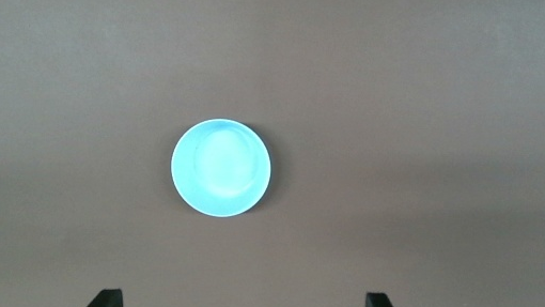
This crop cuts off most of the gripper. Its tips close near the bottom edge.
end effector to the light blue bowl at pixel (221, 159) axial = 37.5 cm
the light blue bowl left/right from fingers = left by 5.5 cm
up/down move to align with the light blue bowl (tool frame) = up by 0.6 cm
